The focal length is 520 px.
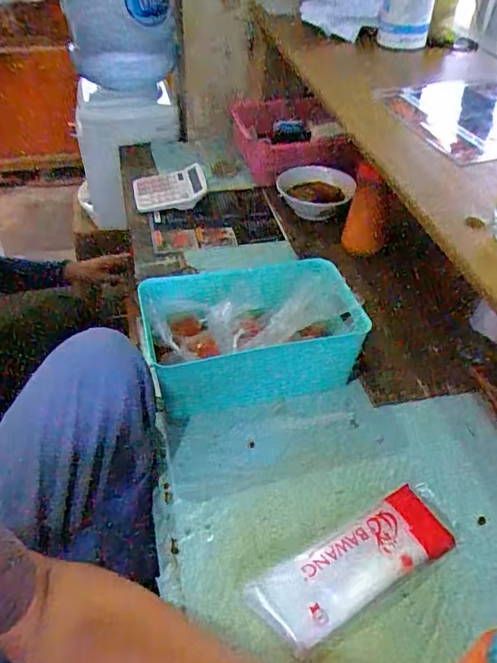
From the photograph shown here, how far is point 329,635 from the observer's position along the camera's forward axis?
0.49 metres

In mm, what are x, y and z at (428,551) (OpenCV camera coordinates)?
(193, 236, 555)

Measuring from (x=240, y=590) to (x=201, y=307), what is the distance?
0.35m

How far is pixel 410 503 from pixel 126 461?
0.32 m

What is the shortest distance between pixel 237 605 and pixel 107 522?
0.16m

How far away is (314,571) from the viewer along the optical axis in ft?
1.71

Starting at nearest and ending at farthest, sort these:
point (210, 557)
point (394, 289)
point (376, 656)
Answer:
point (376, 656) → point (210, 557) → point (394, 289)

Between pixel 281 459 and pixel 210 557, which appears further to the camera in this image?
pixel 281 459

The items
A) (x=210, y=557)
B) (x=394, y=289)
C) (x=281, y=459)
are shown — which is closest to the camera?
(x=210, y=557)

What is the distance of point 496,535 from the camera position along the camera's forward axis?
22.66 inches

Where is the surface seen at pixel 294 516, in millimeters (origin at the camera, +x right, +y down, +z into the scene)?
(51, 206, 577)

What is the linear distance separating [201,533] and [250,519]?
5.5cm

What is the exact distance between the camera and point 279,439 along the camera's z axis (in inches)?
25.56

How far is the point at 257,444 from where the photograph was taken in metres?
0.64

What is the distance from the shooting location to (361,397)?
2.352 ft

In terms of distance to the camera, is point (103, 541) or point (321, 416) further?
point (321, 416)

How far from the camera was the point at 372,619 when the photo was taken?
1.647 ft

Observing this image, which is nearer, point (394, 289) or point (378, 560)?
point (378, 560)

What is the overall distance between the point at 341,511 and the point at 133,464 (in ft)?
0.78

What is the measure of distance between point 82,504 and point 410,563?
1.147 feet

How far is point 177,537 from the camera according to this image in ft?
1.80

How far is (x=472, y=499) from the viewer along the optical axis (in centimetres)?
61.3

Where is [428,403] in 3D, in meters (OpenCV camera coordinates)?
(0.248, 0.099, 0.714)
